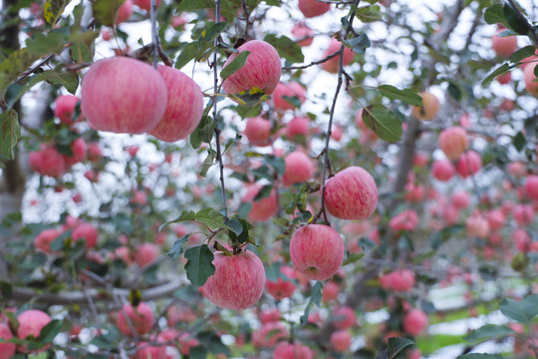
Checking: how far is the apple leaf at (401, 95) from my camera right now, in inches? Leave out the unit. 27.8
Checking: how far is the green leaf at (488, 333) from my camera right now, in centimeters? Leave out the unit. 72.9
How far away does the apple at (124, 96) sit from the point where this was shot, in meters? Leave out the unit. 0.519
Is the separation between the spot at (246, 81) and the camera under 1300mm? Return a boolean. True
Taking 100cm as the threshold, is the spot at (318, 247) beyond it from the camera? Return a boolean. False
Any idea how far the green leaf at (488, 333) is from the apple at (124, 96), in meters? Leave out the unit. 0.569
